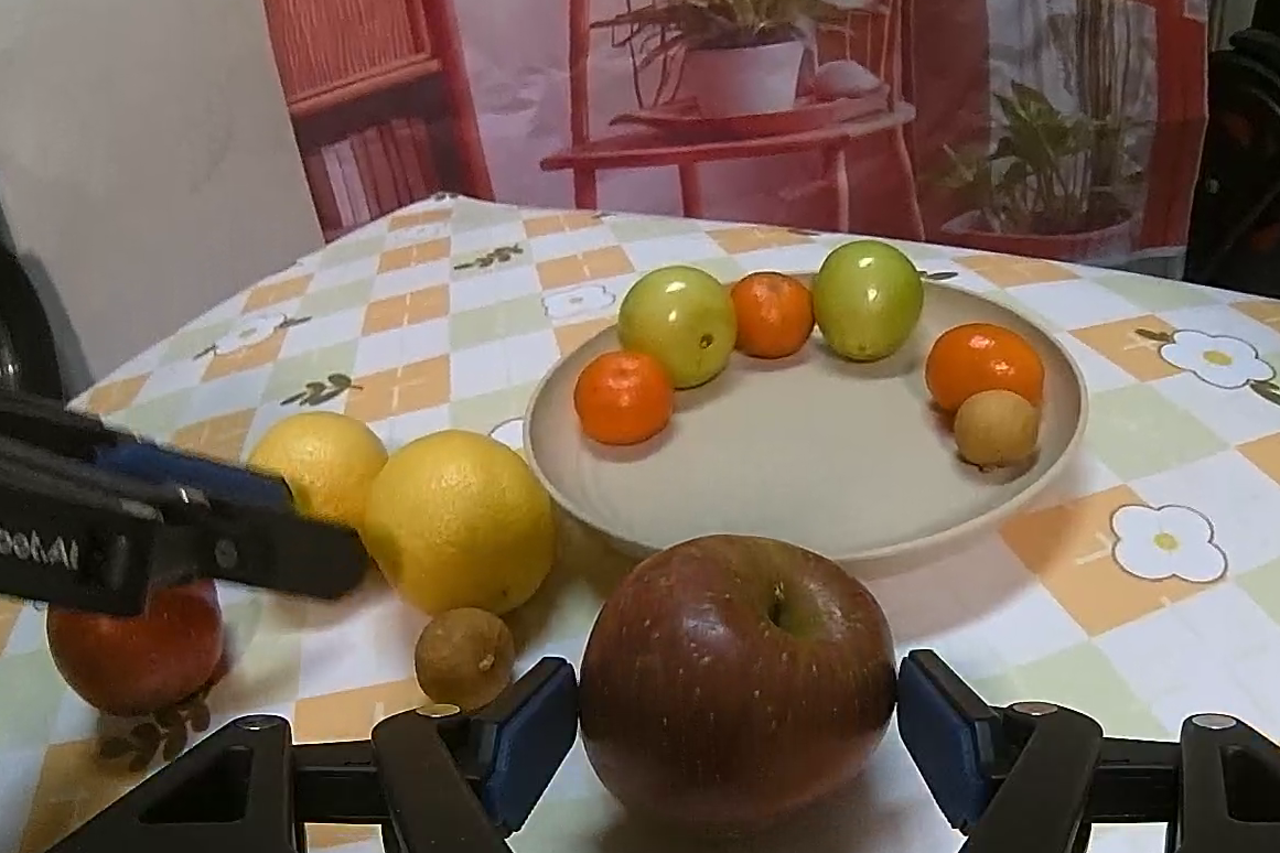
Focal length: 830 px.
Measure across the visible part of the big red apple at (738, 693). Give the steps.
Physical size ≈ 4.9 cm
Edges: (738, 536), (738, 828)
Size in pixels = 828 - 536 = 292 px
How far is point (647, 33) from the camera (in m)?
0.831
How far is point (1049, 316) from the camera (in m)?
0.374
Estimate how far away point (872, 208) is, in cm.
102.2
